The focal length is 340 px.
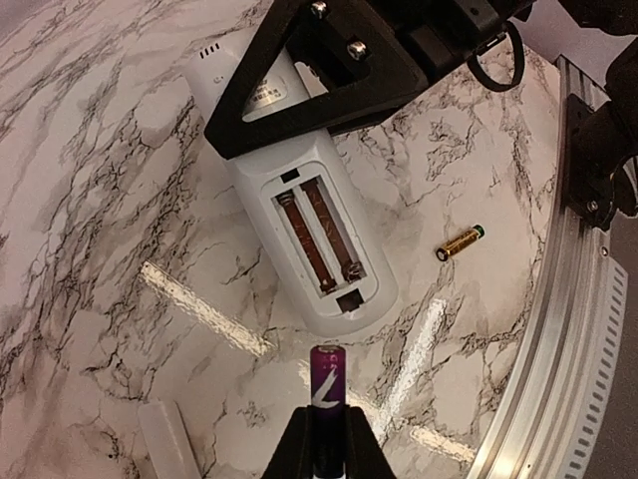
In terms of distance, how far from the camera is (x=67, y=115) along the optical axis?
0.23m

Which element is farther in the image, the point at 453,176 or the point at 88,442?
the point at 453,176

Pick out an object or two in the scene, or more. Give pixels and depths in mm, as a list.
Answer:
- dark purple-black battery (331, 383): 87 mm

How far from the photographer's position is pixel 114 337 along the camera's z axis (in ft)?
0.58

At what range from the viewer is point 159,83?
249mm

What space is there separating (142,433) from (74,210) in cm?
16.4

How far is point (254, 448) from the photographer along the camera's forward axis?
6.70 inches

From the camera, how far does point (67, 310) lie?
17.8cm

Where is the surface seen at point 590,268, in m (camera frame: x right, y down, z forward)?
(0.248, 0.021, 0.247)

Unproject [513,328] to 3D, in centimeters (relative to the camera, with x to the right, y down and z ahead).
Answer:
(14.0, 6.1, 21.8)

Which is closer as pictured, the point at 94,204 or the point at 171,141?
the point at 94,204

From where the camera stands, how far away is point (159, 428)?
0.16 m

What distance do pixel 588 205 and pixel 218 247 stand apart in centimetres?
33.6

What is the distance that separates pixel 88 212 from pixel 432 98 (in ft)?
1.00

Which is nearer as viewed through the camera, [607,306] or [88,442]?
[88,442]

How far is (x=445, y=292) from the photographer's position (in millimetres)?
220

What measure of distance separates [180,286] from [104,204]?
9.0cm

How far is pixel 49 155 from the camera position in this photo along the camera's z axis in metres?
0.21
